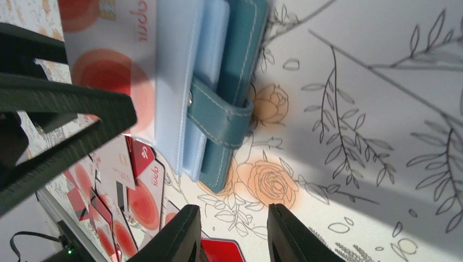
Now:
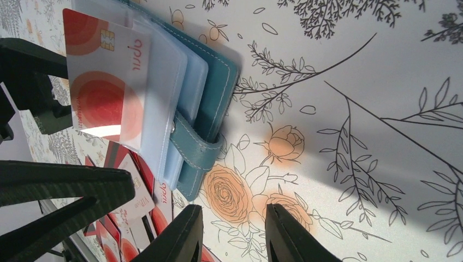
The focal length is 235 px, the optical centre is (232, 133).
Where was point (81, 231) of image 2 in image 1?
[74, 215]
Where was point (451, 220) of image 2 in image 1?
[442, 174]
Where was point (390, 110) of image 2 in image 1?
[379, 56]
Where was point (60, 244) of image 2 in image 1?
[57, 229]
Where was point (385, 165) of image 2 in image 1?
[373, 119]
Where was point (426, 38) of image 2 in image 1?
out of view
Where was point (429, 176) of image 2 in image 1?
[419, 127]
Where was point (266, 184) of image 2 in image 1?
[250, 152]
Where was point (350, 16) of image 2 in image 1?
out of view
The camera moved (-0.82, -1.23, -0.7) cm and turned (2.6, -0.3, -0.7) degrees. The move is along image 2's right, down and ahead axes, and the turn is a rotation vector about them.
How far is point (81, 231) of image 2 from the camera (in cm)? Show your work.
Same point in image 1: (74, 215)
Lens distortion: small
With the camera's turn undone = (74, 215) rotated by (-2.6, 0.3, 0.7) degrees = (72, 225)
Disparity in x = 72 - 81 = -9 px, too small to triangulate
Depth ≈ 42.5 cm
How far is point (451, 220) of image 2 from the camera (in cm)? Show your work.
Same point in image 1: (442, 174)
Lens distortion: small
With the camera's turn undone = (442, 174) rotated by (-2.6, 0.3, 0.7) degrees = (446, 188)
Disparity in y = 188 - 220 = -32 px
Pixels from centre = 188 - 133 = 55 px
Depth = (focal length * move down - pixels from centre * move ahead) / disparity = (235 * (-1.23) - 55 * (-0.7)) / (-32) = (-289.05 - (-38.5)) / (-32) = -250.55 / (-32) = 7.8 cm
